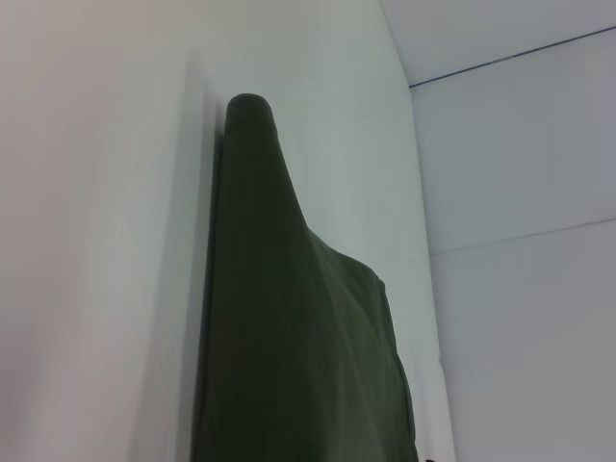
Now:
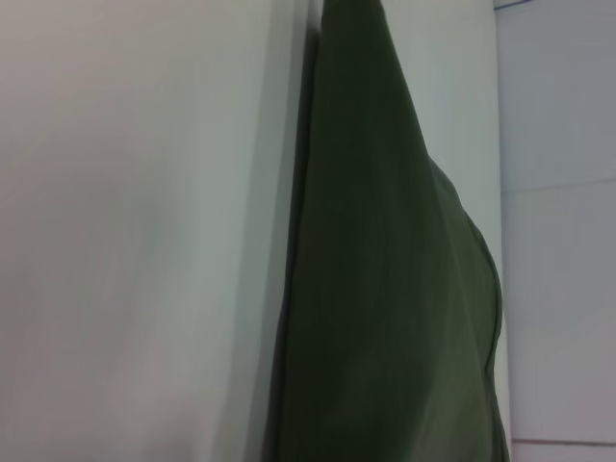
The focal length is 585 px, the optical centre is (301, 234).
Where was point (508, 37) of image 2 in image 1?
[424, 110]
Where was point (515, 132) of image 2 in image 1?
[438, 196]
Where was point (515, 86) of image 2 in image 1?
[434, 154]
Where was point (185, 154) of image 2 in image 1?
[125, 286]
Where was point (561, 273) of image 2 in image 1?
[492, 325]
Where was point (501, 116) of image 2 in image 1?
[425, 183]
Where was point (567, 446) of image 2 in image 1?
out of view
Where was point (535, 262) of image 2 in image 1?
[468, 316]
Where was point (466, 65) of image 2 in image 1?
[385, 145]
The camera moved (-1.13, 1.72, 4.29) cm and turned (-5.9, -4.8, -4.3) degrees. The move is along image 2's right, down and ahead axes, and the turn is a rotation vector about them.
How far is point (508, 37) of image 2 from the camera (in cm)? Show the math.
Match in image 1: (424, 110)
Lens distortion: small
With the camera's turn undone = (424, 110) rotated by (5.9, 4.8, 4.3) degrees = (492, 54)
Shift in y = 54 − 37 = 17 px
Pixels from centre = 54 − 234 = -180 px
Depth = (focal length × move down − pixels from centre × move ahead) / shift = (585 × 1.72 − (-180) × 4.29) / 17 = (1006.2 − (-772.2)) / 17 = 1778.4 / 17 = 104.6 cm
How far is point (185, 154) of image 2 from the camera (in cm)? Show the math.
Match in image 1: (125, 286)
Lens distortion: small
With the camera's turn undone = (125, 286) rotated by (5.9, 4.8, 4.3) degrees = (177, 214)
Shift in y = 214 − 154 = 60 px
Pixels from centre = 214 − 234 = -20 px
Depth = (focal length × move down − pixels from centre × move ahead) / shift = (585 × 1.72 − (-20) × 4.29) / 60 = (1006.2 − (-85.8)) / 60 = 1092 / 60 = 18.2 cm
